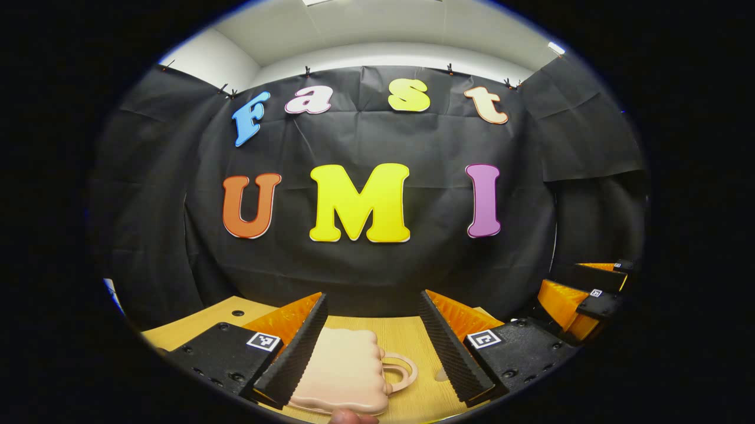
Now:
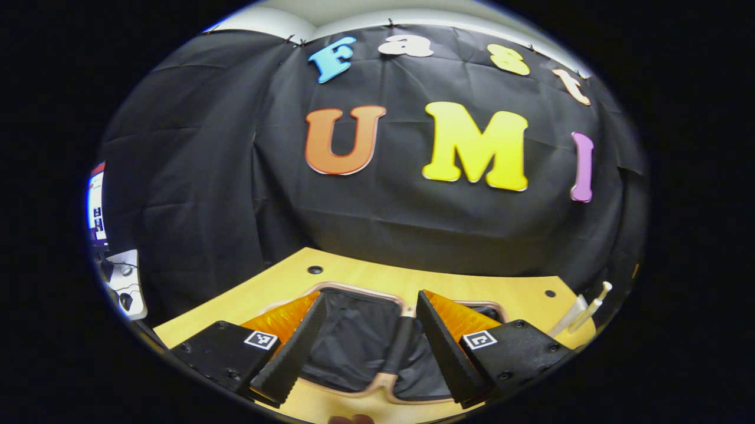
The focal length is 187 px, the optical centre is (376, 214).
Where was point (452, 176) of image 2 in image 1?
[334, 237]
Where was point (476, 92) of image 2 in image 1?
[360, 147]
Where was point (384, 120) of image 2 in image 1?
[280, 187]
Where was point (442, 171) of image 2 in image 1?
[325, 233]
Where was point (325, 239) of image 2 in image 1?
[246, 290]
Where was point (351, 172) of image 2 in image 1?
[256, 236]
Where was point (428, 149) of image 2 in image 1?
[313, 213]
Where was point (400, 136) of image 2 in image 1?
[292, 202]
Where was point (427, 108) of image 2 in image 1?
[312, 174]
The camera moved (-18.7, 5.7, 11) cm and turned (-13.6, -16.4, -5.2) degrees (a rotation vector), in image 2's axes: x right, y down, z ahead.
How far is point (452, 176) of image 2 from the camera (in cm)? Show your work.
Same point in image 1: (334, 237)
Lens distortion: too large to triangulate
Depth by eye ≈ 50.3 cm
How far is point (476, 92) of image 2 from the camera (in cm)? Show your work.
Same point in image 1: (360, 147)
Lens distortion: too large to triangulate
Depth by eye ≈ 42.4 cm
